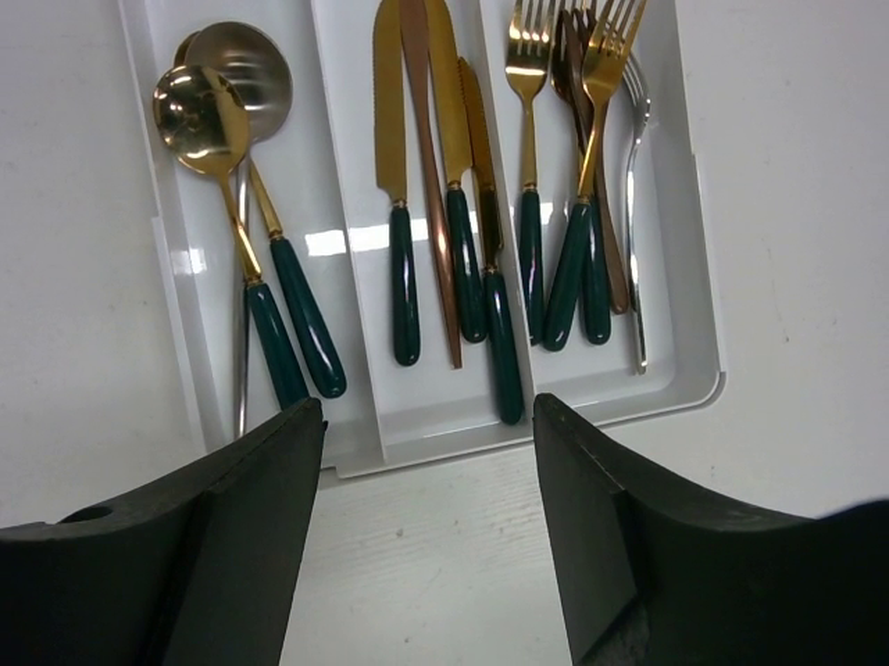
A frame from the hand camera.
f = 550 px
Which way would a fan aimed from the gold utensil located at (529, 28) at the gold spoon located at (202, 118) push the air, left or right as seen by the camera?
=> left
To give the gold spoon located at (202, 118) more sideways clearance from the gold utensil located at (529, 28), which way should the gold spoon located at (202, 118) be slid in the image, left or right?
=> left
